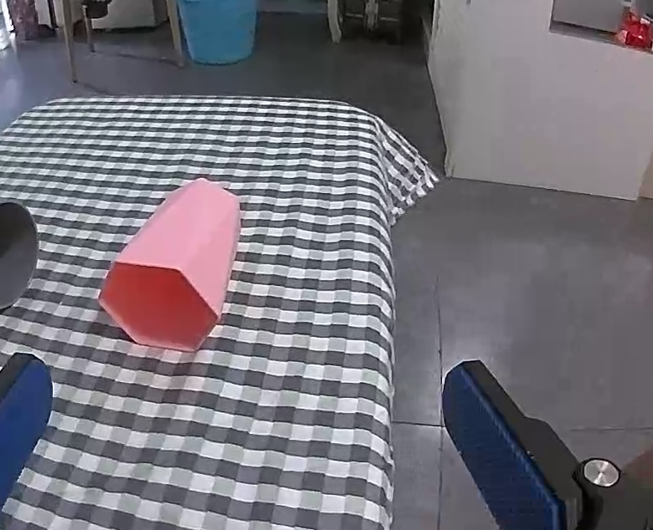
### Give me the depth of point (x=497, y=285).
Roughly 106.0 centimeters from the viewpoint.

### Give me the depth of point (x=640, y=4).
Roughly 97.4 centimeters from the viewpoint.

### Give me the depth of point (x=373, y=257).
Roughly 34.1 centimeters from the viewpoint.

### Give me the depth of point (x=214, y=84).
Roughly 176.6 centimeters from the viewpoint.

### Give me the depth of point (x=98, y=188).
Roughly 39.0 centimeters from the viewpoint.

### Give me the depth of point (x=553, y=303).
Roughly 102.6 centimeters from the viewpoint.

